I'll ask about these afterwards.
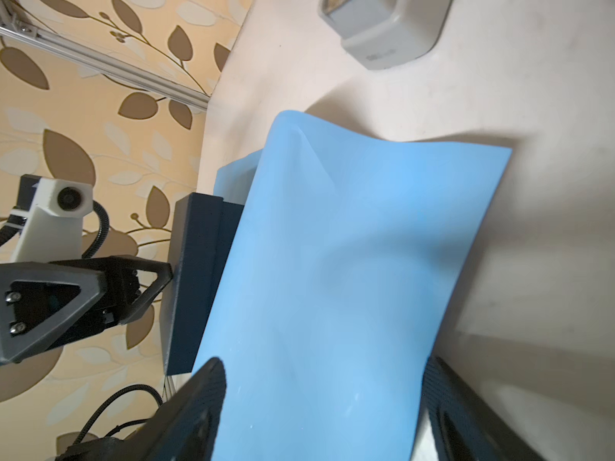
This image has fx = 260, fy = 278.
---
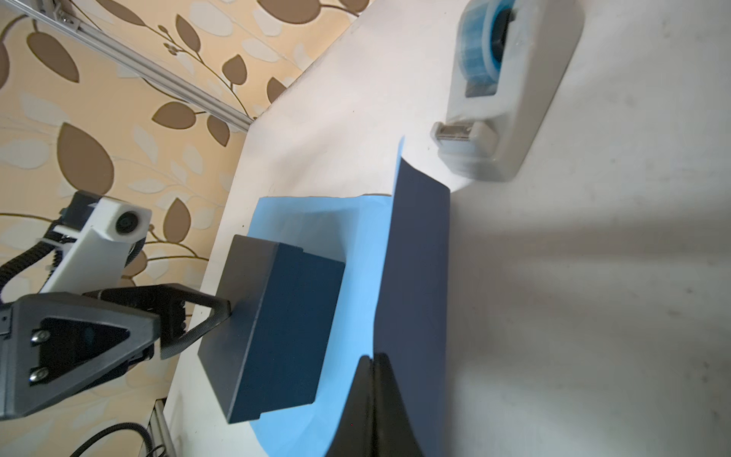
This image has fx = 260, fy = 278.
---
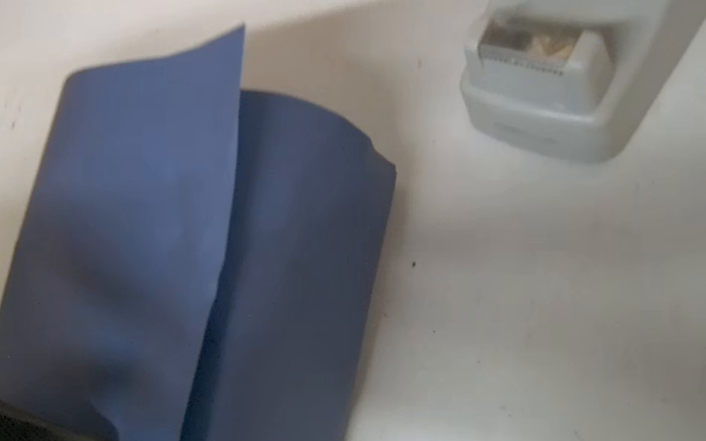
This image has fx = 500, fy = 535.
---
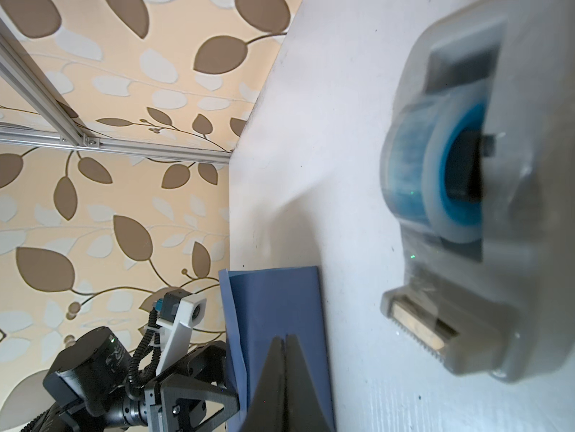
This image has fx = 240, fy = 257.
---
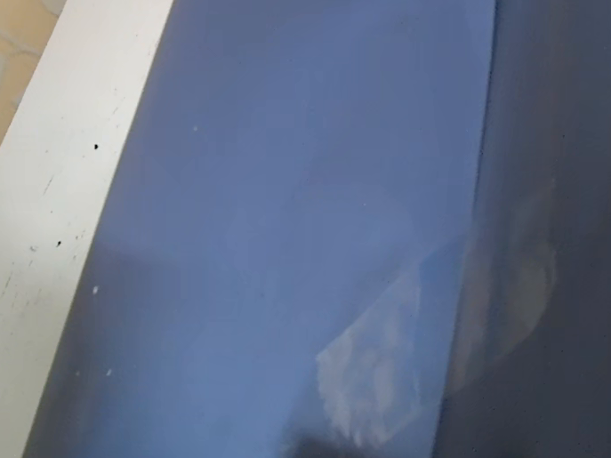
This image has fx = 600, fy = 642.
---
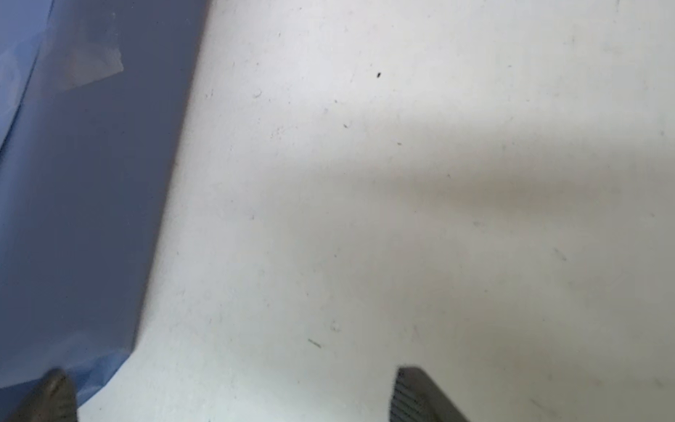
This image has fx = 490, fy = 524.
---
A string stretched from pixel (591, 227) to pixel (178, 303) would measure 0.13m.
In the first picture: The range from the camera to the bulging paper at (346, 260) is 0.13m.
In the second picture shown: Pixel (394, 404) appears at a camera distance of 0.07m.
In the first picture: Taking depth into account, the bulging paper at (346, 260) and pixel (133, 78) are 0.86m apart.
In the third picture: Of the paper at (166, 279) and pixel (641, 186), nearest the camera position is the paper at (166, 279).
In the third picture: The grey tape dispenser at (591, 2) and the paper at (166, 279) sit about 0.14m from each other.
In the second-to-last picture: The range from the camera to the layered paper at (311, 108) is 0.13m.
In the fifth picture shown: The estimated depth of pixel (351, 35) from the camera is 0.13m.
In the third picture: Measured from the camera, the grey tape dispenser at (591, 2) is 0.16m away.
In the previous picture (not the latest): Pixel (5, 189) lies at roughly 0.51m from the camera.
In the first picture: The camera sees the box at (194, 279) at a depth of 0.21m.
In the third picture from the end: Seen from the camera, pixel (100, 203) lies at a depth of 0.69m.
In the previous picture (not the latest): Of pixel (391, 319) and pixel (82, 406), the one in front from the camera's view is pixel (391, 319).
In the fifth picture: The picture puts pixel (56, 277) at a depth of 0.38m.
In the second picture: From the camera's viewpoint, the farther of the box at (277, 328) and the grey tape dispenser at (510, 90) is the box.
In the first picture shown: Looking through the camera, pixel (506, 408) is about 0.08m away.
